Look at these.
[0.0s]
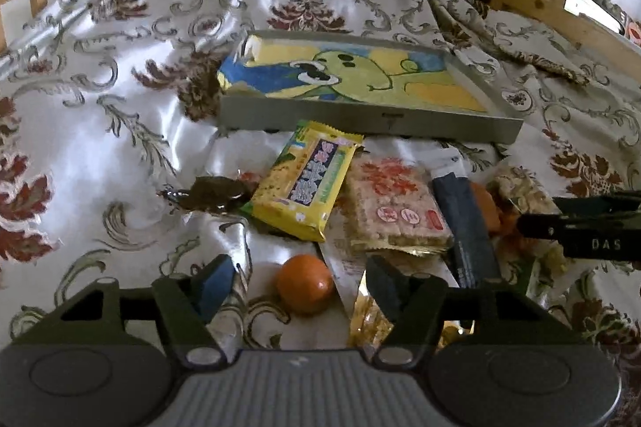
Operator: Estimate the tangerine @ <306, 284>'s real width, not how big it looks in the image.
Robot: The tangerine @ <306, 284>: about 3.3 centimeters.
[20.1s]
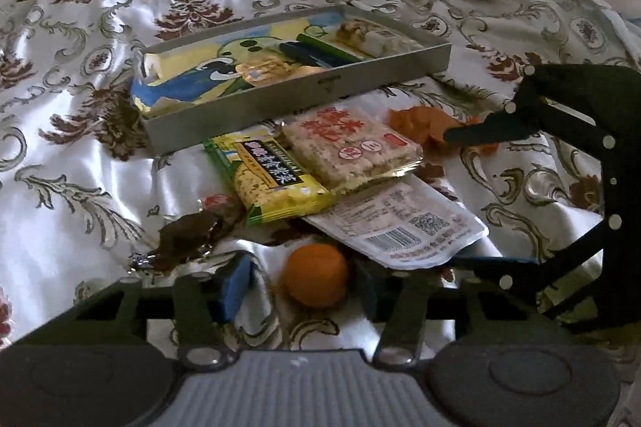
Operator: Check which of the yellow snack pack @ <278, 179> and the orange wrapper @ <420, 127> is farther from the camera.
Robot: The orange wrapper is further away.
